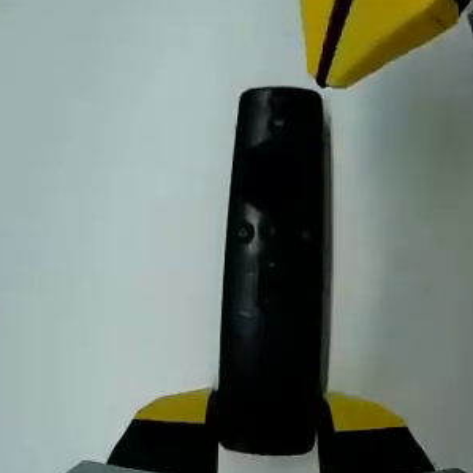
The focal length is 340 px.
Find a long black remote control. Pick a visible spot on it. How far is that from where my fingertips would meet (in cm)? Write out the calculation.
Where the fingertips would meet: pixel (265, 354), depth: about 12.4 cm
Long black remote control: pixel (268, 397), depth: about 11.6 cm
Ahead = object depth - fingertip depth = 11.6 - 12.4 = -0.8 cm
Right of the fingertips: about 0.1 cm
Down from the fingertips: about 1.5 cm
Straight-line distance = sqrt(ahead^2 + right^2 + down^2) = sqrt((-0.8)^2 + 0.1^2 + 1.5^2) = 1.7 cm
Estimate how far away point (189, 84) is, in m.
0.16
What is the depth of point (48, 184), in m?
0.15
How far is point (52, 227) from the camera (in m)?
0.14
